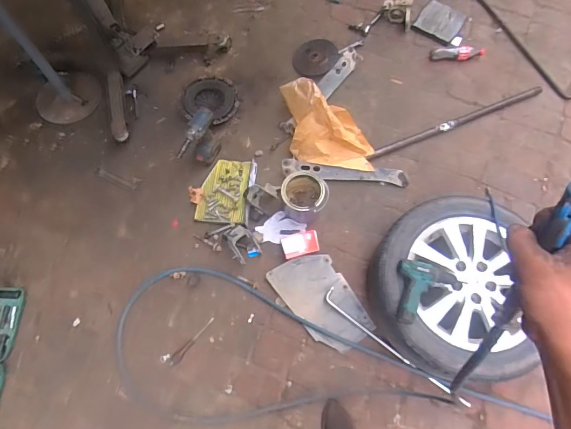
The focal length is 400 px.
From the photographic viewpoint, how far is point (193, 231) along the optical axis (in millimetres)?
1486

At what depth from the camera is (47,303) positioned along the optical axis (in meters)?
1.428

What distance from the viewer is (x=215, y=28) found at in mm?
1756

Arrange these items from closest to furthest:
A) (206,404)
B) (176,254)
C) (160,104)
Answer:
(206,404) → (176,254) → (160,104)

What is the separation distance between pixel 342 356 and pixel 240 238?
535 millimetres

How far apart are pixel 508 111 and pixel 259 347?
1.272 metres

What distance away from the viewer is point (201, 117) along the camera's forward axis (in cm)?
134.8

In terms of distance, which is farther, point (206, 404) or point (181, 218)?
point (181, 218)

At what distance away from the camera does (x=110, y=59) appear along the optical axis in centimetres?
165.6

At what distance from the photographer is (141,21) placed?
181.1cm

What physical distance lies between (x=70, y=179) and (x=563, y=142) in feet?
6.072

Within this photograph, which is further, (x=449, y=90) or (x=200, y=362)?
(x=449, y=90)

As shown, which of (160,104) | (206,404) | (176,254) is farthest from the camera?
(160,104)

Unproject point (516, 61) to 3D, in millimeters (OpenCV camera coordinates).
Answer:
(914, -605, 1573)

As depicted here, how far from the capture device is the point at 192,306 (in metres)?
1.412

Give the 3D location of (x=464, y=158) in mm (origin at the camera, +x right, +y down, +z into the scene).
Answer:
(679, -212, 1507)

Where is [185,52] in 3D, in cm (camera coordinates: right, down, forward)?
(-42.8, -69.1, 170.1)

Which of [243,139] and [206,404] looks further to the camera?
[243,139]

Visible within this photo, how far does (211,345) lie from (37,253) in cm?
75.6

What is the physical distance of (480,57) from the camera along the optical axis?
1.586 m

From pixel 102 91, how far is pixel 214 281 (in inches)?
36.88

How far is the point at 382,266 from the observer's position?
123.3 centimetres

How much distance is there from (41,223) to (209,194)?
659 millimetres
